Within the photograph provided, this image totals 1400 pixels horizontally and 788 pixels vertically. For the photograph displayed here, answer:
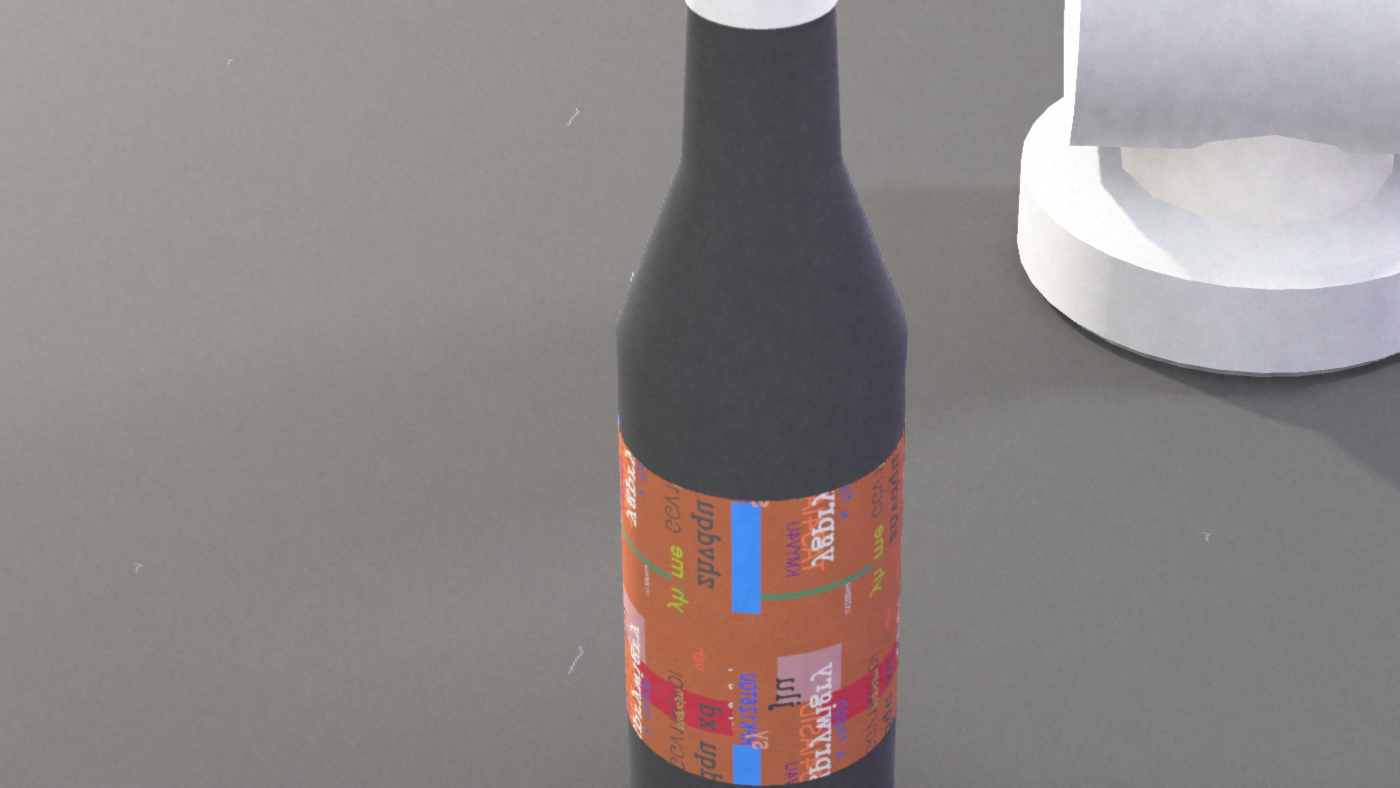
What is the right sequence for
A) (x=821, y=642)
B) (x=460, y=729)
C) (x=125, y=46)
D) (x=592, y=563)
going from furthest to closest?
(x=125, y=46), (x=592, y=563), (x=460, y=729), (x=821, y=642)

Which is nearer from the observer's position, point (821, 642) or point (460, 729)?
point (821, 642)

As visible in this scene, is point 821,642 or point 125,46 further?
point 125,46

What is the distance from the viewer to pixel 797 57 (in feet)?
2.038

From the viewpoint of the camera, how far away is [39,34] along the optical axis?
3.540 ft

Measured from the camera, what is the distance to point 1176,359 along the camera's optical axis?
0.900 metres

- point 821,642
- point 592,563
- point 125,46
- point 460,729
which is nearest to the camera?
point 821,642

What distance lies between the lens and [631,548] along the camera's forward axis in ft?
2.255

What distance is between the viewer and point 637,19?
108.3 cm

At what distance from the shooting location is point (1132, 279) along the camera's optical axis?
895mm

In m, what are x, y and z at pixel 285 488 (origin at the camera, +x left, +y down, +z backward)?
(0.110, 0.025, -0.862)

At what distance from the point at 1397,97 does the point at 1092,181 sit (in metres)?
0.095

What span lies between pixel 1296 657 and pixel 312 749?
9.45 inches

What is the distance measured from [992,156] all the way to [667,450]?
36.8cm

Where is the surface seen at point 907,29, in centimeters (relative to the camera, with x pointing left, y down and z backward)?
(-6.8, -12.0, -107.5)

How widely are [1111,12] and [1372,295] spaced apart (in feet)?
0.357

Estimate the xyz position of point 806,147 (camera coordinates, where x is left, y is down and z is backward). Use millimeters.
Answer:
(-21, -48, -632)

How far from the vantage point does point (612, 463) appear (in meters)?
0.870

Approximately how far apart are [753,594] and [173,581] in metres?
0.214

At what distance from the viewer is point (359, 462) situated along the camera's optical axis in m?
0.872

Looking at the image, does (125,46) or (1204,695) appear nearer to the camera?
(1204,695)

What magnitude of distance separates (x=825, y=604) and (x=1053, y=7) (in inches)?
17.92

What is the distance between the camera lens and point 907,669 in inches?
31.34
